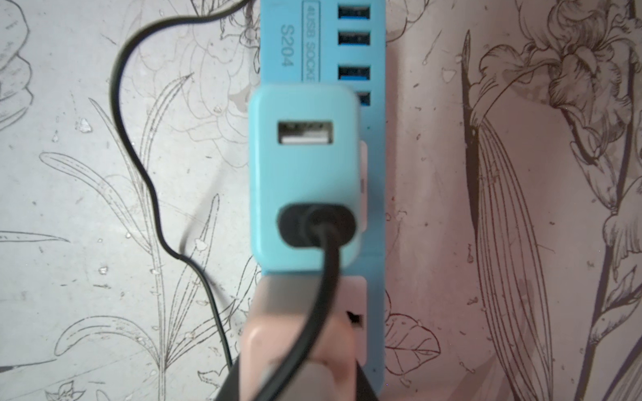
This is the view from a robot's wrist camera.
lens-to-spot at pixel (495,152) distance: 153 mm
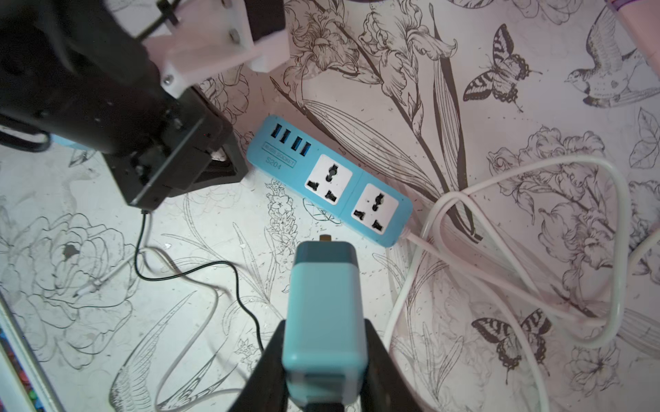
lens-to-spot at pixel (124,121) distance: 118 mm
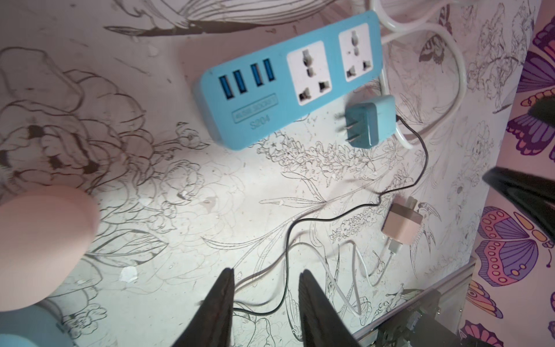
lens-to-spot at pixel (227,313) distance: 80 mm
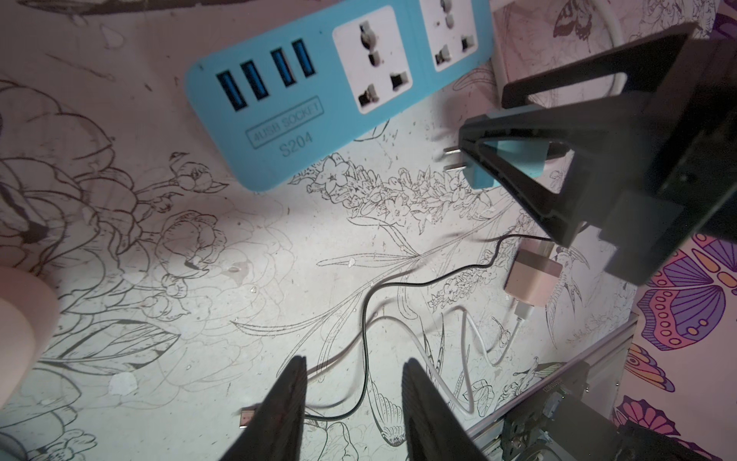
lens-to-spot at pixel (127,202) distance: 112 mm
